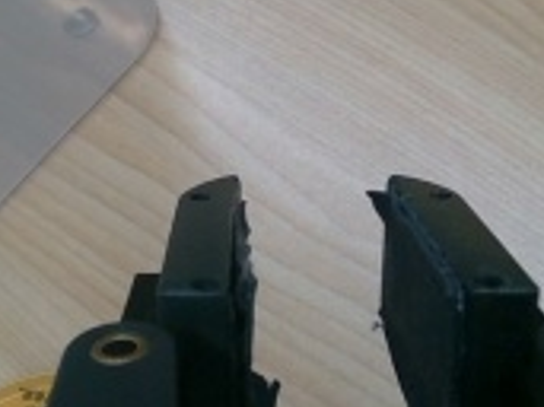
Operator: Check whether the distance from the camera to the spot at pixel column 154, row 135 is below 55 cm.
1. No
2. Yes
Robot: 2
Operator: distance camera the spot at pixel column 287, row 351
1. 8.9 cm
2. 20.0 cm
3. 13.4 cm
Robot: 2
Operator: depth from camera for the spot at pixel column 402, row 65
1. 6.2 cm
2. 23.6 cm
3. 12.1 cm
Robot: 2
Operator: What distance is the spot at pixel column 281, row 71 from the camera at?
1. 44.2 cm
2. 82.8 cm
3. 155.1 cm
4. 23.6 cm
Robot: 4
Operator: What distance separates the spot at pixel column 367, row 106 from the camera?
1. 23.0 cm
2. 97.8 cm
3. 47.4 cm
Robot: 1
